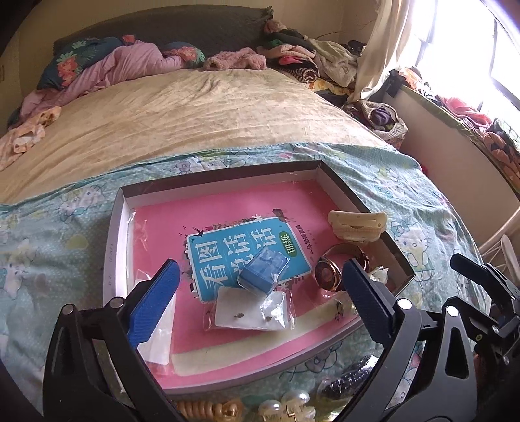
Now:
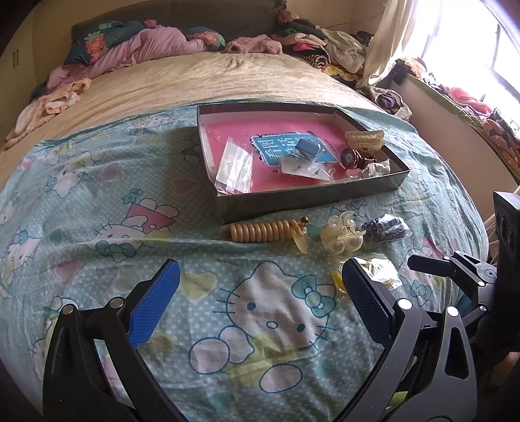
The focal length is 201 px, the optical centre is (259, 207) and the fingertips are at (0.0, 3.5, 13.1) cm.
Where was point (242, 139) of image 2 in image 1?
[175, 242]
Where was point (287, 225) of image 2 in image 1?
[210, 413]
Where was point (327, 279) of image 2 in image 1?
out of view
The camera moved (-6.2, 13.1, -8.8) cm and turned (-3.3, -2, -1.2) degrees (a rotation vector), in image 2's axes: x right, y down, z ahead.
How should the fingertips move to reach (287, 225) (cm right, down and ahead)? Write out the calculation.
In image 1: (210, 413)
Lens distortion: too large to triangulate
Depth ~ 18.1 cm
Right of the camera = (x - centre x) * depth / focal length = (287 - 259) * 18.1 / 201 = 2.5 cm
Down from the camera = (y - centre y) * depth / focal length = (225 - 207) * 18.1 / 201 = 1.6 cm
From the fingertips = (right, down, depth) - fingertips = (2.5, 1.6, 18.1) - (0.0, 3.5, 13.1) = (2.5, -1.9, 5.0) cm
Between the fingers? no
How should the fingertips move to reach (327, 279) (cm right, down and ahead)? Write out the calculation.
In image 1: out of view, so can't triangulate
Depth ~ 17.2 cm
Right of the camera ~ 6.4 cm
Down from the camera ~ 6.9 cm
From the fingertips = (right, down, depth) - fingertips = (6.4, 6.9, 17.2) - (0.0, 3.5, 13.1) = (6.4, 3.4, 4.1) cm
Between the fingers? no
